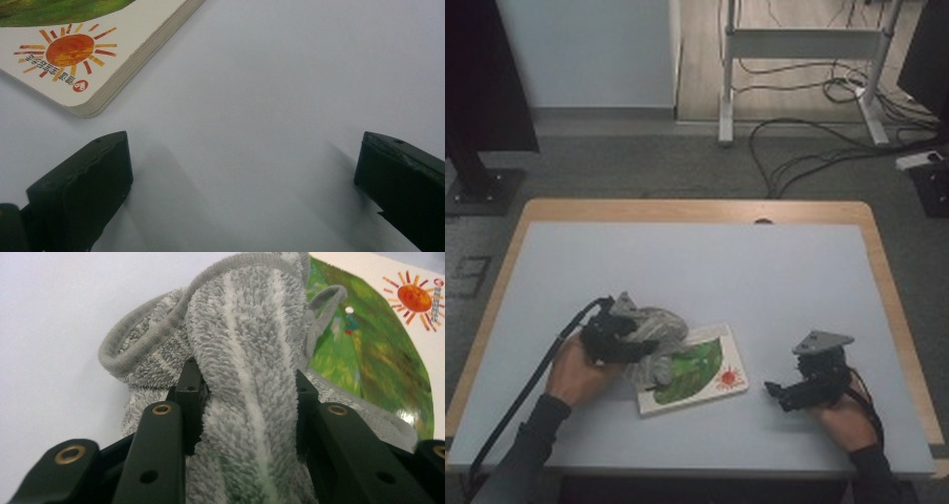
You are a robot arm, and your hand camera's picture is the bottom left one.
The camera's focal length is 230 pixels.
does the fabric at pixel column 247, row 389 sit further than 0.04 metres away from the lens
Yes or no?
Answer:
yes
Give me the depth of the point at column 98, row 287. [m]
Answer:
0.168 metres
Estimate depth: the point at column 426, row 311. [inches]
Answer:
5.9 inches
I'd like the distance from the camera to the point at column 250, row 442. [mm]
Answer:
69 millimetres
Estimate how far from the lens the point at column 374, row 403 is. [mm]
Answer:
124 millimetres
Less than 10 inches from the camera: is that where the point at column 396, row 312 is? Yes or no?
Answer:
yes
